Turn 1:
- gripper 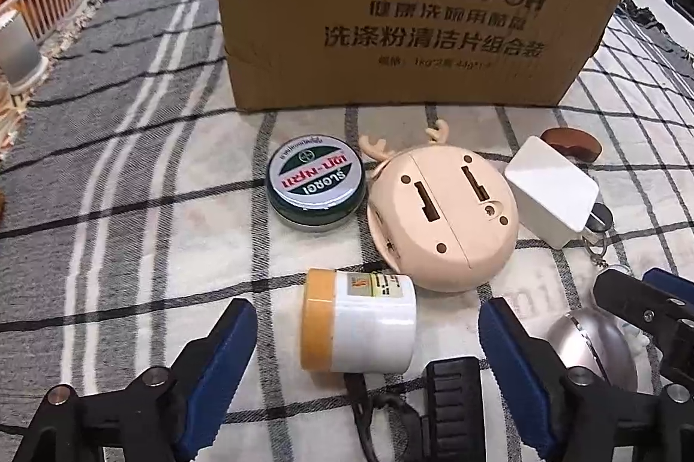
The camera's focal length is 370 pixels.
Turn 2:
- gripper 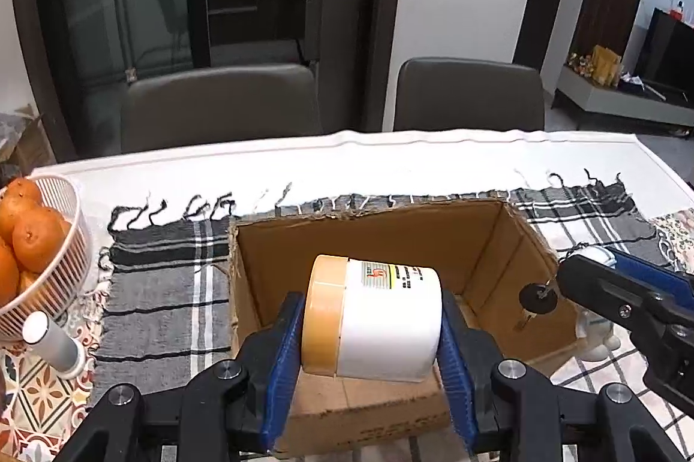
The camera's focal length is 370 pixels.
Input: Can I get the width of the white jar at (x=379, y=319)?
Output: 39 mm.
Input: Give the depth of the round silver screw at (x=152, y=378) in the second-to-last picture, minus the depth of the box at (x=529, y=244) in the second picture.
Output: -217 mm.
